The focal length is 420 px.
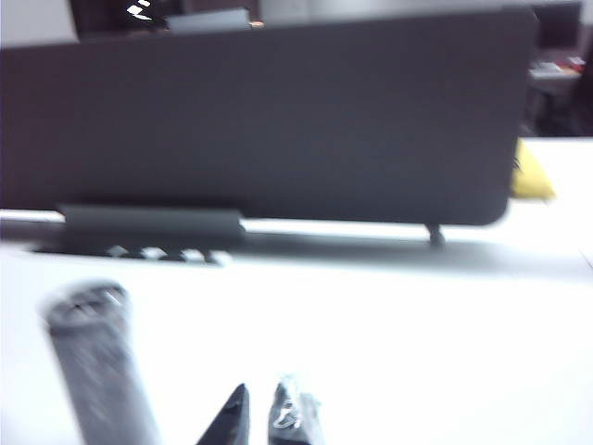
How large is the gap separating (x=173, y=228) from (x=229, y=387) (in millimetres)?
392

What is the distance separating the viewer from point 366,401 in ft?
1.22

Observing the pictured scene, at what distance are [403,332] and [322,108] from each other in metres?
0.32

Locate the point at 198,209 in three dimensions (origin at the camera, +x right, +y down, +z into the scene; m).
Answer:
(-0.174, -0.019, 0.710)

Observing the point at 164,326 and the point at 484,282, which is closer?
the point at 164,326

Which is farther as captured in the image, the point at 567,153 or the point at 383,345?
the point at 567,153

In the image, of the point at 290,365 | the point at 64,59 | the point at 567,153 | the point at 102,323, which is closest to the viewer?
the point at 102,323

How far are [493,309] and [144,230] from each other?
56.7 cm

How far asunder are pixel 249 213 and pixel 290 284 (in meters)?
0.18

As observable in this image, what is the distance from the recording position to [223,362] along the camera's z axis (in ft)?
1.41

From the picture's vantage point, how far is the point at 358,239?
0.68 metres

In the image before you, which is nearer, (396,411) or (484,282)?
(396,411)

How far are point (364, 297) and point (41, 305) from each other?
1.379 feet

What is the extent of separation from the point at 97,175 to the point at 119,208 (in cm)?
7.3

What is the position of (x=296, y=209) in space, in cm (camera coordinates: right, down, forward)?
(-0.9, -2.0, 67.9)

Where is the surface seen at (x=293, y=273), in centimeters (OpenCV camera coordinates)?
(-1.2, 7.4, 59.2)

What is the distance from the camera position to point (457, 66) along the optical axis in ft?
1.74

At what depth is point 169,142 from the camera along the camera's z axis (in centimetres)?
68.5

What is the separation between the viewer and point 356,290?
21.39 inches

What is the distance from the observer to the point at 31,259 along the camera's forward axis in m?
0.69

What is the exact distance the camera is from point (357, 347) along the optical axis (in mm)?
440

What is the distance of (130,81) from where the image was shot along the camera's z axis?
66.0 cm

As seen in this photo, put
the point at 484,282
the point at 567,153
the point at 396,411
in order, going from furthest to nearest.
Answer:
1. the point at 567,153
2. the point at 484,282
3. the point at 396,411
